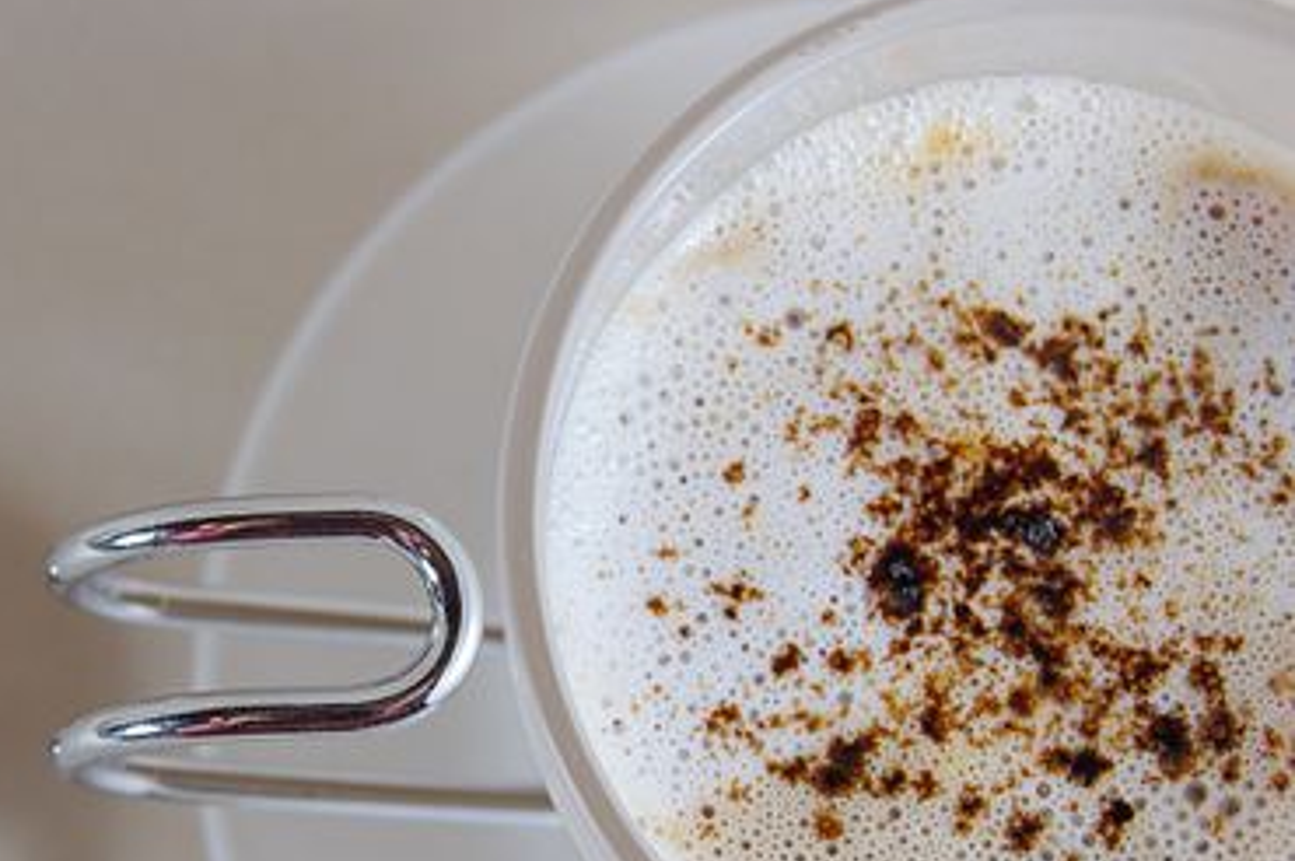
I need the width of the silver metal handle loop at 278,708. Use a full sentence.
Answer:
The silver metal handle loop at 278,708 is roughly 0.9 inches across.
